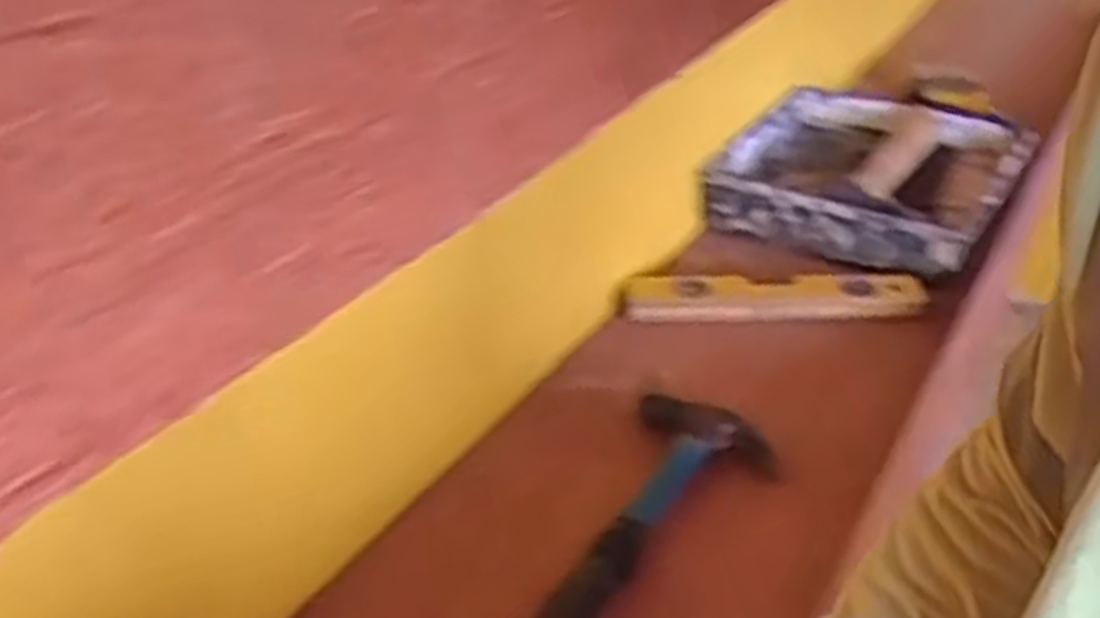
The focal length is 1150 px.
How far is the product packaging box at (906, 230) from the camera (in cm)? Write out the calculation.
Endpoints: (711, 159), (1005, 201)
Real size ≈ 31.5 cm
Size in the image = √((1005 - 711)² + (201 - 159)²) = 297 px
Depth = focal length · real size / size in the image = 1150 · 31.5 / 297 = 122.0 cm
